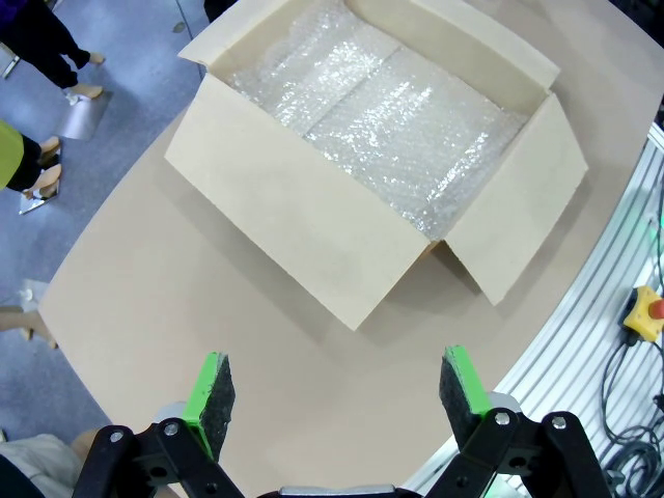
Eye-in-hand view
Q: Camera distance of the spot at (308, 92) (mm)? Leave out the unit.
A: 502
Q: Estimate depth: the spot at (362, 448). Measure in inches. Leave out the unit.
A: 17.0
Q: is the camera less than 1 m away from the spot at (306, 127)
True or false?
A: True
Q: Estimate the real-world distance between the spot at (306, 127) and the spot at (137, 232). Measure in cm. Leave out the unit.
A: 29.0
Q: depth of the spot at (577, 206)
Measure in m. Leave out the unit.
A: 0.452
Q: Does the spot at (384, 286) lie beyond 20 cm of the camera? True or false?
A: True
